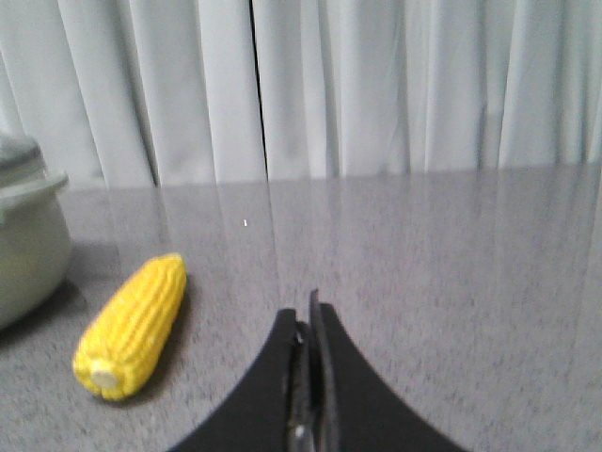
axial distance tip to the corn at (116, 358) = 15 centimeters
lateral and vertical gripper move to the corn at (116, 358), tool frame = left by 12 centimeters and down by 12 centimeters
